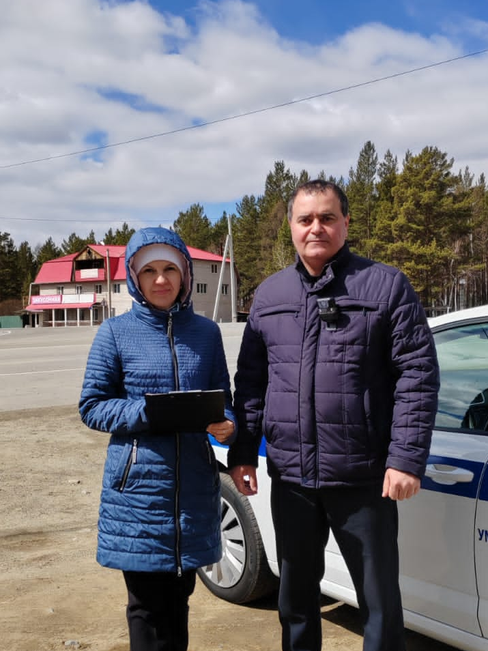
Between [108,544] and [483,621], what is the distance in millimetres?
1385

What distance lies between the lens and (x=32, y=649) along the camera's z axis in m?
3.72

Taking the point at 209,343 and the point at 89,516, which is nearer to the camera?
the point at 209,343

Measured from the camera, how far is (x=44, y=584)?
470 centimetres

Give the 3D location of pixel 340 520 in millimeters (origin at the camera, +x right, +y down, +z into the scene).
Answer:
(348, 700, 2779)

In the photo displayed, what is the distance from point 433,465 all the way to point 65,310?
258 feet

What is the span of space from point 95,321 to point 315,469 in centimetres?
7421

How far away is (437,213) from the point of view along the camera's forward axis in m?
64.1

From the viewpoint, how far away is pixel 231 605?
4.30m

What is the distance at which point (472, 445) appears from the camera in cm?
290

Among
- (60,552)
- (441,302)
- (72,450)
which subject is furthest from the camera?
(441,302)

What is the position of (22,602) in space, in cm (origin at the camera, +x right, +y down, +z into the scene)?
(-124, 155, 439)

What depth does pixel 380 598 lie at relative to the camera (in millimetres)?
2738

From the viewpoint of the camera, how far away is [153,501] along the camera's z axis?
2763 mm

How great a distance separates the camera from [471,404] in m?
3.17

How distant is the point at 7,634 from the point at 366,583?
2072mm

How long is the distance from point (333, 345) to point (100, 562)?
45.3 inches

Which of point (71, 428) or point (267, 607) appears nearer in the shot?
point (267, 607)

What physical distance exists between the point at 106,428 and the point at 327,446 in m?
0.77

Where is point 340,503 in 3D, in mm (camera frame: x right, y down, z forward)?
(342, 634, 2752)

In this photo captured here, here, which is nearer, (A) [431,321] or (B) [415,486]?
(B) [415,486]

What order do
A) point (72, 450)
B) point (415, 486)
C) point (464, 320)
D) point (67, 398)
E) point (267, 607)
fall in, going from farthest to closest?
point (67, 398), point (72, 450), point (267, 607), point (464, 320), point (415, 486)

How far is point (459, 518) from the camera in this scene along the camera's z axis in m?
2.84
